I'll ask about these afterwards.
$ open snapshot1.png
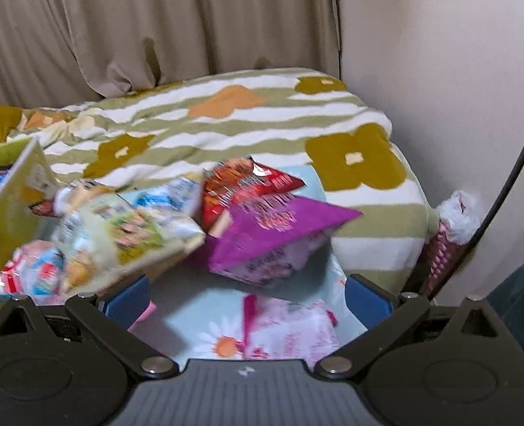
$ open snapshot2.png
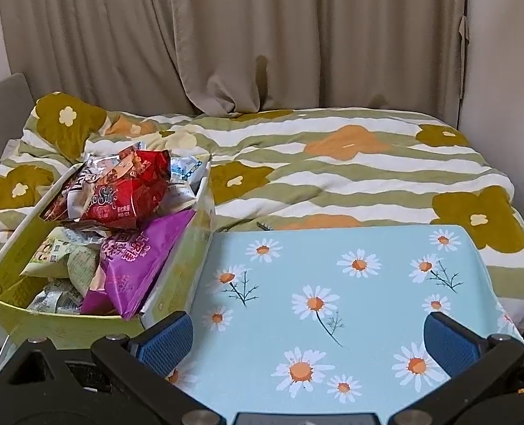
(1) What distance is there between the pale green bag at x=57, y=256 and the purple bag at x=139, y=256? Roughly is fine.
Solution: It's about 12 centimeters.
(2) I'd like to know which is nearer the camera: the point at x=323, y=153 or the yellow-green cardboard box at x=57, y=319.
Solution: The yellow-green cardboard box at x=57, y=319, I think.
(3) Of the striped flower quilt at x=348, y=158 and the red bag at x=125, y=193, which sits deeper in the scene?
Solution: The striped flower quilt is deeper.
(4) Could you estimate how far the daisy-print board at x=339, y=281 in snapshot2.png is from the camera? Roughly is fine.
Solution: About 48 centimeters from the camera.
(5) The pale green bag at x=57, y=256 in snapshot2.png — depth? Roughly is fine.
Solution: Maybe 37 centimeters.
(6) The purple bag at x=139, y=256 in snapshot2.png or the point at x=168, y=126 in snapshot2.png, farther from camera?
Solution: the point at x=168, y=126 in snapshot2.png
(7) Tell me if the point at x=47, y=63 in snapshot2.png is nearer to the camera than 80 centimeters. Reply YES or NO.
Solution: NO
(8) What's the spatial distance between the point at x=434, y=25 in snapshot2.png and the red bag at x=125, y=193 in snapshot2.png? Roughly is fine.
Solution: Around 152 centimeters.
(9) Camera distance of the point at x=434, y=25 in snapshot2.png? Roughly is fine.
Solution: 129 centimeters, roughly.
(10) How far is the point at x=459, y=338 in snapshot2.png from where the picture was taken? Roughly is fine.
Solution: Roughly 9 centimeters.
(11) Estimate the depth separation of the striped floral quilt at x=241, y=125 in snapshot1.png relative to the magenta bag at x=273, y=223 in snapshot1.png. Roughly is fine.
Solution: Roughly 64 centimeters.
